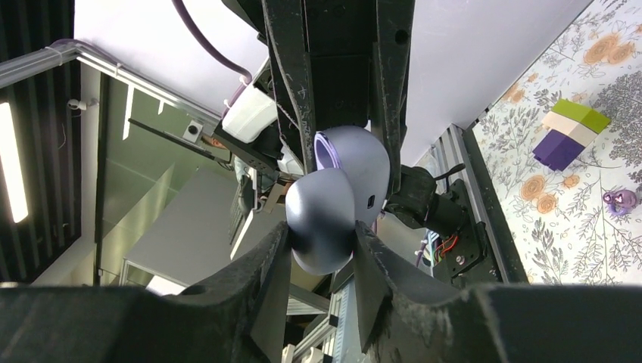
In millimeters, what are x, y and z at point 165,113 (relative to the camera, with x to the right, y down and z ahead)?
(-1516, -683, 3112)

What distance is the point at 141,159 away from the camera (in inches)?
127.43

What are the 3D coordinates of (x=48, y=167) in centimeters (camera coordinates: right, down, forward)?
(-236.9, -15.2, 277.7)

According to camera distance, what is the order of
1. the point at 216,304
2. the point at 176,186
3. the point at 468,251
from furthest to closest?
the point at 176,186 → the point at 468,251 → the point at 216,304

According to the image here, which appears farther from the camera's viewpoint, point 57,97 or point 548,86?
point 57,97

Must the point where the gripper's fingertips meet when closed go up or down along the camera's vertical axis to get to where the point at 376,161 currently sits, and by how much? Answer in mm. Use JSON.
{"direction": "up", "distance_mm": 28}

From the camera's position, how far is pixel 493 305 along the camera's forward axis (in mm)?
32

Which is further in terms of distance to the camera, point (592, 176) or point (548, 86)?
point (548, 86)

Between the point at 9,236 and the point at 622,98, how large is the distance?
3.820 m

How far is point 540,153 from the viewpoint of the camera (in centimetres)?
42.9

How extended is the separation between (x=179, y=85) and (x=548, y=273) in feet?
2.835

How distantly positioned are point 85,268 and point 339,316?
4052 mm

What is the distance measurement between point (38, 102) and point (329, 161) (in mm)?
3122

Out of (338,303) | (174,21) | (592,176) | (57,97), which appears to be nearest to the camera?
(592,176)

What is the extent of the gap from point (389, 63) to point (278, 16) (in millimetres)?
63

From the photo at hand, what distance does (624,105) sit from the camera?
1.265 feet

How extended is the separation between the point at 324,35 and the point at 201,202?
2619mm

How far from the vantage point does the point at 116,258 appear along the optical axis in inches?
167.76

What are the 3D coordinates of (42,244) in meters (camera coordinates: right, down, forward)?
(-2.791, 0.589, 3.203)

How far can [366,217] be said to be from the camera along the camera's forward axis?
5.87 inches

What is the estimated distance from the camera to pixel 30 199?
108.70 inches

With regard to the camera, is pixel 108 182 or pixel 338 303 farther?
pixel 108 182

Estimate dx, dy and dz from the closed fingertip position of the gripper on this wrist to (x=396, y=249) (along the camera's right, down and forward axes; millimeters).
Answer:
(168, 130, 610)

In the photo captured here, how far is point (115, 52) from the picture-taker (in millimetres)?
812

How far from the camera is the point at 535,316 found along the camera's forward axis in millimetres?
32

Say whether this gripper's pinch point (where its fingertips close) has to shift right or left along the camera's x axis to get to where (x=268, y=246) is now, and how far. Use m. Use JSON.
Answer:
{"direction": "left", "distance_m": 0.017}

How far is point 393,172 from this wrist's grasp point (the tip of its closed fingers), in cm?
4.3
